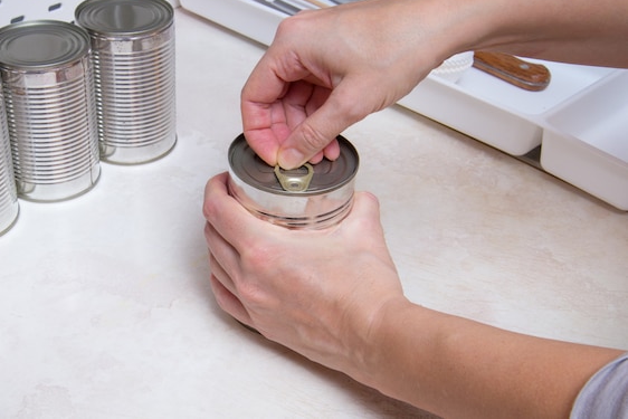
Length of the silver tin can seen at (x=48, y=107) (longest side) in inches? 4.7
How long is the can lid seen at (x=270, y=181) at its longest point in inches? 3.0
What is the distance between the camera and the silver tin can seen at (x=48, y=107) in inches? 33.1
